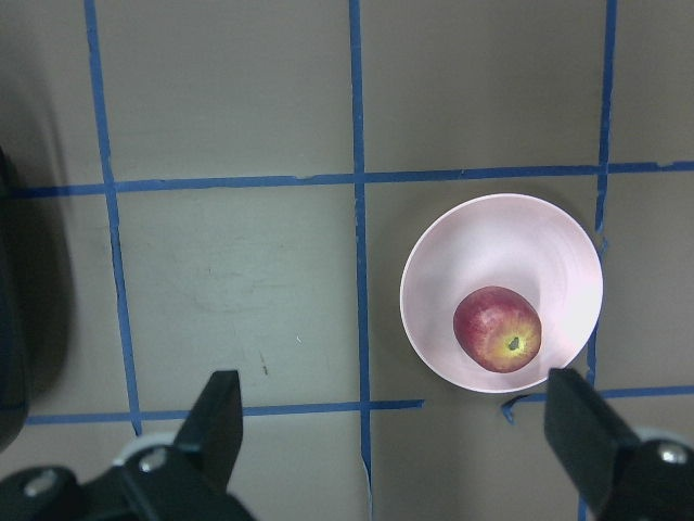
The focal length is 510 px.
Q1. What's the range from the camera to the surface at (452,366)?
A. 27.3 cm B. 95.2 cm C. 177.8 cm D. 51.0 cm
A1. D

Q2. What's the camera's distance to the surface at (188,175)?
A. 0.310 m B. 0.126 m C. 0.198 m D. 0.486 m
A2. D

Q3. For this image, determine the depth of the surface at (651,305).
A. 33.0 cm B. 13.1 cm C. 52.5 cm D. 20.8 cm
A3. C

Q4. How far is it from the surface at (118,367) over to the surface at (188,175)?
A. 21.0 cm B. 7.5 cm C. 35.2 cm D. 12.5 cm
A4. A

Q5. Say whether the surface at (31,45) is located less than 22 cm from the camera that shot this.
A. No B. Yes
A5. A

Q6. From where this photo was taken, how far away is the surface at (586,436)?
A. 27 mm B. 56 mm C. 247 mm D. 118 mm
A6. D

